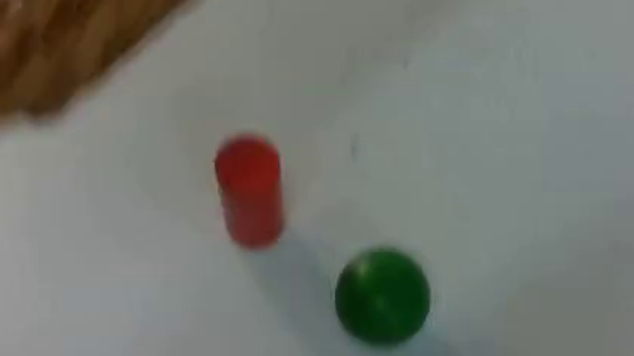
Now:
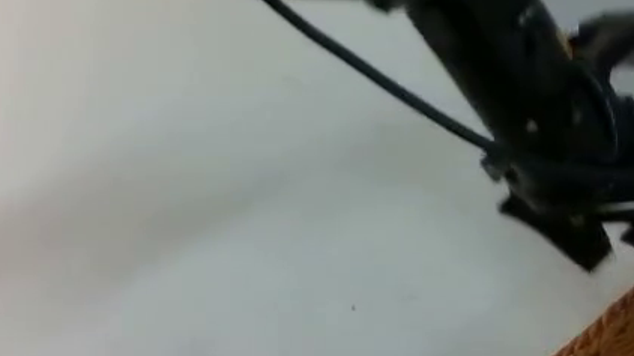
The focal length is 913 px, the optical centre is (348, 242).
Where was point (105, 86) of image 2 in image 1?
out of view
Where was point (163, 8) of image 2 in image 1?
out of view
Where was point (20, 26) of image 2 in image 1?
out of view
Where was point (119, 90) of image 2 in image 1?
out of view
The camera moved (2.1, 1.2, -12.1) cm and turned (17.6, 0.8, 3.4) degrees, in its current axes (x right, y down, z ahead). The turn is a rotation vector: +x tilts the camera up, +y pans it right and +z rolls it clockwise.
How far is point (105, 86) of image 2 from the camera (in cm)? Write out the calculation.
Match in image 1: out of view, so can't triangulate
Depth ≈ 78.5 cm
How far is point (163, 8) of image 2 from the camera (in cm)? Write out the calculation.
Match in image 1: out of view, so can't triangulate
Depth ≈ 86.8 cm
